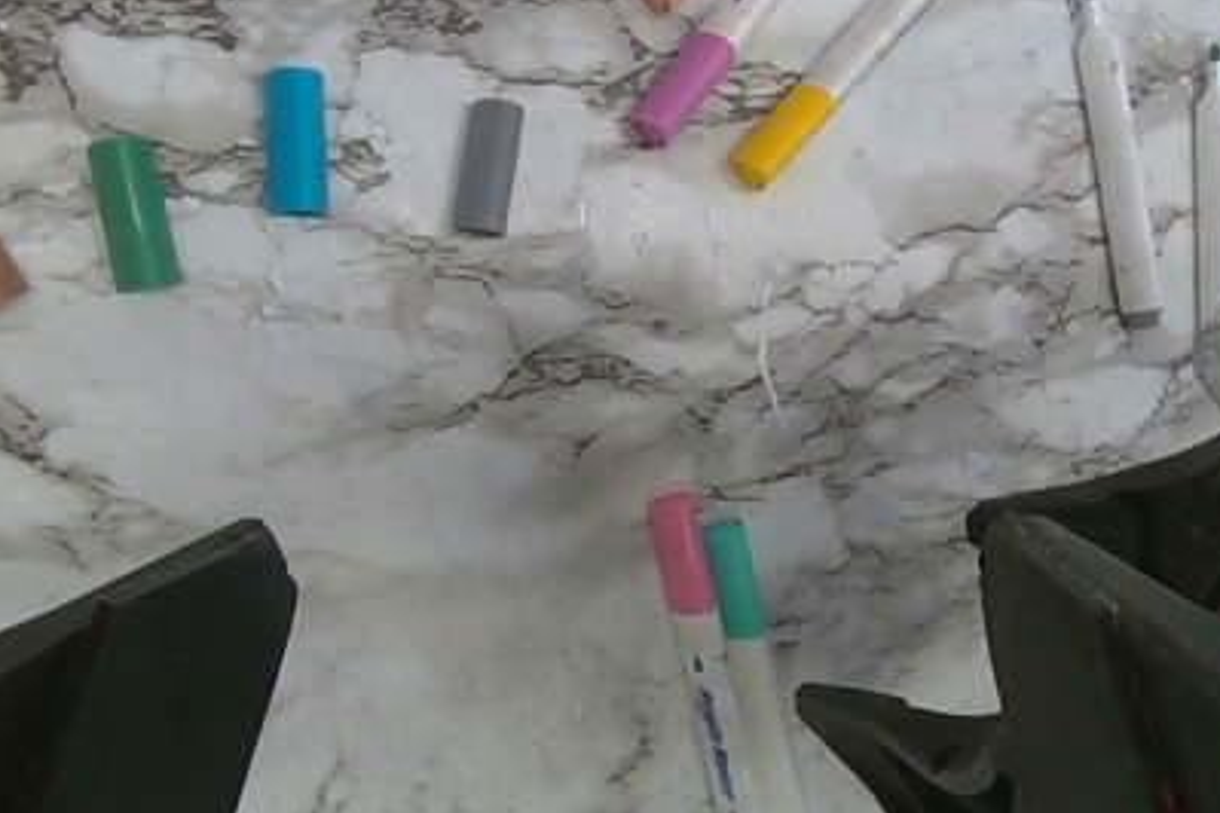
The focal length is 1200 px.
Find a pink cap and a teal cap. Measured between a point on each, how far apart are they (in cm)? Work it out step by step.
Pink cap: at (695, 71), depth ≈ 29.6 cm
Teal cap: at (735, 585), depth ≈ 31.4 cm
Difference across the image ≈ 13.0 cm
Depth difference = 31.4 - 29.6 = 1.8 cm
Distance = √(difference across the image² + depth difference²) = √(13.0² + 1.8²) = 13.1 cm
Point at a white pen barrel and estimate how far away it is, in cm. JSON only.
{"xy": [900, 4], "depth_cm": 32.5}
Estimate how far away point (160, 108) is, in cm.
24.6
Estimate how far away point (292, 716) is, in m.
0.267
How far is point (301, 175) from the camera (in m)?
0.252
